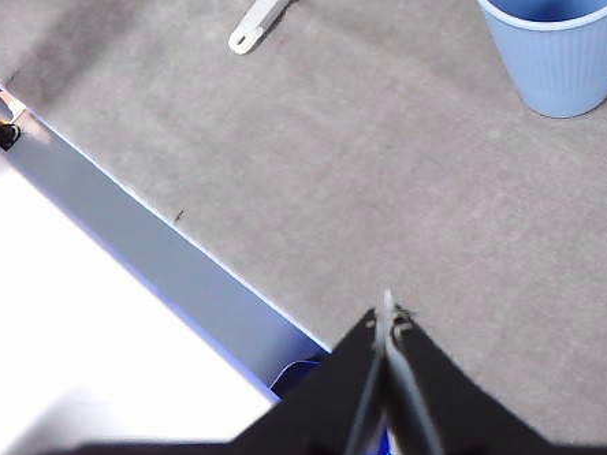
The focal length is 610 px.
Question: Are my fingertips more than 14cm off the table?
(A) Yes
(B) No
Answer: A

